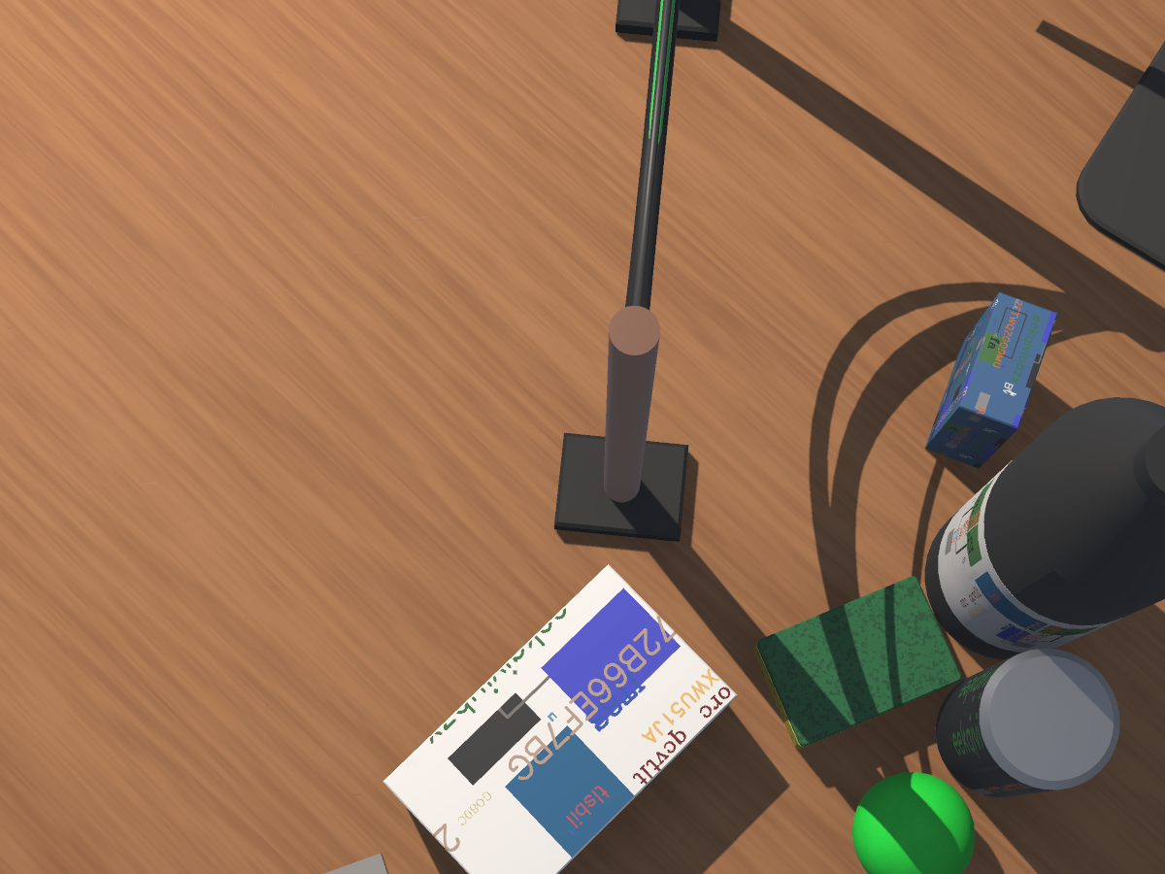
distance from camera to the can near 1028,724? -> Depth: 0.870 metres.
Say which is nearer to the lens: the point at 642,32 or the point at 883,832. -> The point at 883,832 is nearer.
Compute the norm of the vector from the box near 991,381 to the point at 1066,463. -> Estimated: 0.173 metres.
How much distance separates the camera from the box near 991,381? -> The depth is 0.930 metres.
